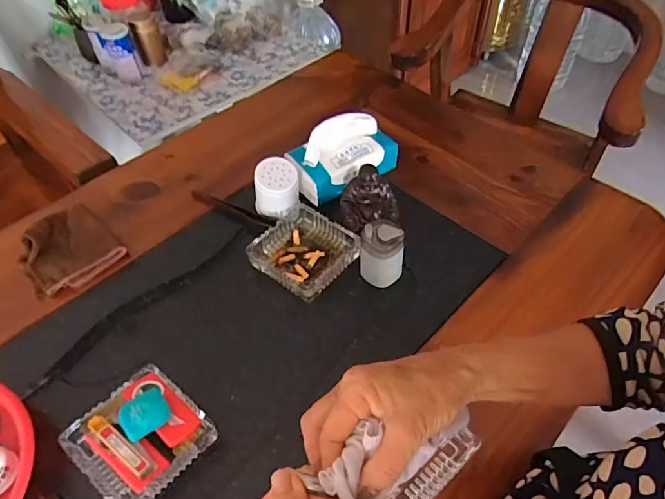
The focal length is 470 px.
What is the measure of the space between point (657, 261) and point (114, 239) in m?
0.79

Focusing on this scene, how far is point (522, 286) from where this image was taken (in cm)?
62.2

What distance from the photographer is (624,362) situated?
1.058 ft

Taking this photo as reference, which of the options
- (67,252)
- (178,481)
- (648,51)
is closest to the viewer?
(178,481)

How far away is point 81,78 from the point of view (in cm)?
131.2

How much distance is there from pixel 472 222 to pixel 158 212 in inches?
19.02

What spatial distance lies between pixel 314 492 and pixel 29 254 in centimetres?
58.1

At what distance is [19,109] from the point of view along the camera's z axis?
1085mm

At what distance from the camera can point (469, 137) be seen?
860 millimetres

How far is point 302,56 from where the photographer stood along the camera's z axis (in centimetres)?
134.3

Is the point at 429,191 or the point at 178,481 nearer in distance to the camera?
the point at 178,481

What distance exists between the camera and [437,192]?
756mm

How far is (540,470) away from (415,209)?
0.44 meters

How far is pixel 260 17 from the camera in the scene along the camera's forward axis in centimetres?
133.9

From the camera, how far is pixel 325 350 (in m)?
0.59

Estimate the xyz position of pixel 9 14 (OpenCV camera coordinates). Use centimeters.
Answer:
(-84.3, -61.0, 137.7)

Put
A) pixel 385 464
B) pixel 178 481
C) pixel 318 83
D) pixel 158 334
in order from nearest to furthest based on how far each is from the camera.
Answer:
pixel 385 464 → pixel 178 481 → pixel 158 334 → pixel 318 83

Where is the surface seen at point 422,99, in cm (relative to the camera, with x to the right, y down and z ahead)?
(17.3, -28.0, 91.0)

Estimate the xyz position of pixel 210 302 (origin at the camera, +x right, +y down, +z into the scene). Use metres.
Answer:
(-0.165, 0.076, 0.656)

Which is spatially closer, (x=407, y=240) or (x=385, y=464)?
(x=385, y=464)

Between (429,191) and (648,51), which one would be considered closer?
(429,191)

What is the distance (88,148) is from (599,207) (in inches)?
36.06

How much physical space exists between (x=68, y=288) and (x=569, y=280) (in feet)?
2.25
